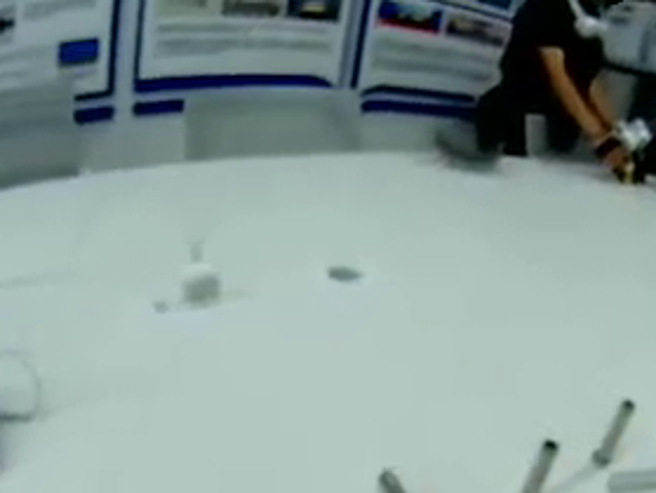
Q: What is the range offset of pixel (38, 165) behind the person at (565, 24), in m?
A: 0.25 m
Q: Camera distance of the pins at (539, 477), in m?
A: 0.26 m
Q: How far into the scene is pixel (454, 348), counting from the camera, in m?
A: 0.45 m
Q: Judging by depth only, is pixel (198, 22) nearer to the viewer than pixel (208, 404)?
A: no
